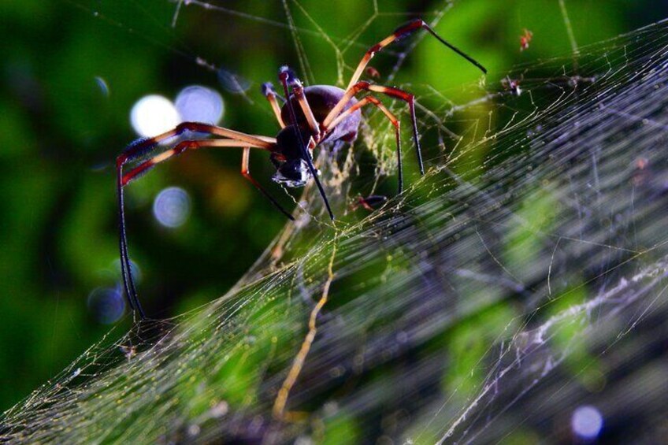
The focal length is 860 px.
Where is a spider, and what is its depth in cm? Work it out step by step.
Location: (292, 139)
Opposite edges: (119, 211), (462, 53)
Span in the image = sqrt((462 - 119)^2 + (211 - 53)^2) = 378 px
Actual span ≈ 9.5 cm
Distance from the camera = focal length * actual span / span in the image = 860 * 9.5 / 378 = 21.6 cm
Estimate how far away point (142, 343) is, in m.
0.202
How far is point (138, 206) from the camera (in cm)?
23.3
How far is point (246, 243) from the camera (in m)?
0.232
